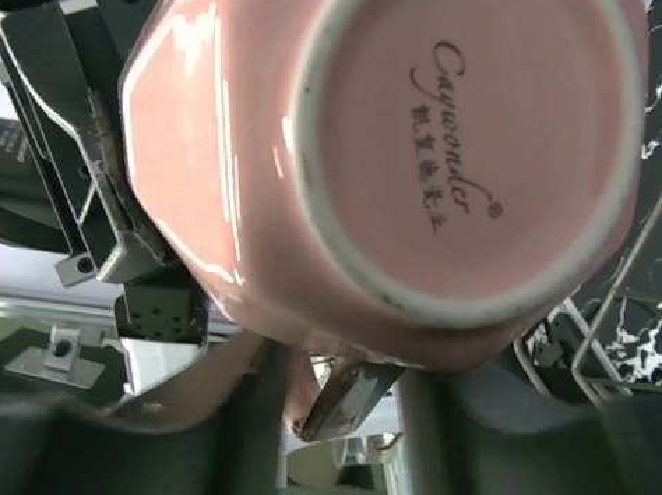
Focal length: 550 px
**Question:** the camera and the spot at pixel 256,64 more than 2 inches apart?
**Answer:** yes

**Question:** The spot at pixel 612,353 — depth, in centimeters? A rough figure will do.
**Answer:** 52 centimeters

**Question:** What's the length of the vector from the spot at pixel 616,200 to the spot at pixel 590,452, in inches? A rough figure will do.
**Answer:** 2 inches

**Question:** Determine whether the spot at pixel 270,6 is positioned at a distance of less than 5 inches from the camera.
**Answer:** yes

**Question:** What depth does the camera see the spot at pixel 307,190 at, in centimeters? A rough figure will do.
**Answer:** 7 centimeters

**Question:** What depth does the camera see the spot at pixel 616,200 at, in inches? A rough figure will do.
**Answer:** 3 inches

